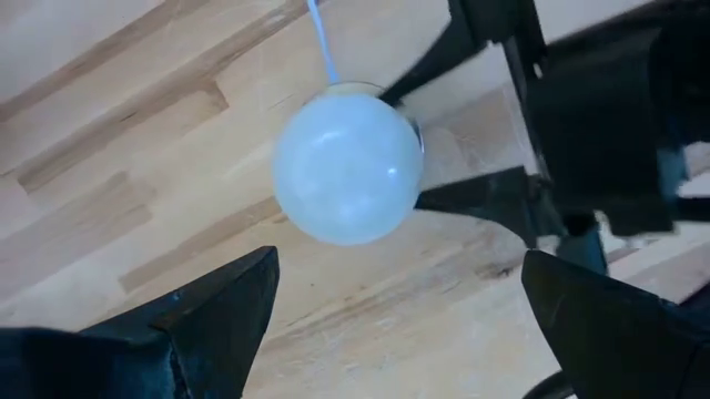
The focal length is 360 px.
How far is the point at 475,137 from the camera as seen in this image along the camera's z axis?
27.0 centimetres

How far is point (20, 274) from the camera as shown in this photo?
0.957ft

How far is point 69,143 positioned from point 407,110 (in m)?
0.263

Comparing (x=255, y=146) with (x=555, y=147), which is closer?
(x=555, y=147)

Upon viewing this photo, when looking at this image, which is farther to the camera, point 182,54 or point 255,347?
point 182,54

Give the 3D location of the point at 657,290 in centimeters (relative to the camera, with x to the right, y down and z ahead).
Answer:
(24.2, 7.1, 28.7)

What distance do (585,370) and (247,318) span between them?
7.9 cm

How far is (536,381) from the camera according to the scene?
0.301 m

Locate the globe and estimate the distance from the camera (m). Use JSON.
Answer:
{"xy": [347, 166], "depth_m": 0.133}

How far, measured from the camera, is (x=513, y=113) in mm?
267

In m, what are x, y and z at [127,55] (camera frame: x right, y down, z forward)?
(-0.173, -0.110, 0.266)

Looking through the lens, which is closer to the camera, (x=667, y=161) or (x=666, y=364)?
(x=666, y=364)

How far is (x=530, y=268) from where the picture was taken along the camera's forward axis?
0.333 ft

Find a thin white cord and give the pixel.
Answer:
(324,45)

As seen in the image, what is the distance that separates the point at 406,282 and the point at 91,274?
0.258 m

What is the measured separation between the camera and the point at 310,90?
268 mm

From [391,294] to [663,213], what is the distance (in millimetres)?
209

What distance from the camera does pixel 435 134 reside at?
0.888ft

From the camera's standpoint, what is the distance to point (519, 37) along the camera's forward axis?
0.503 feet
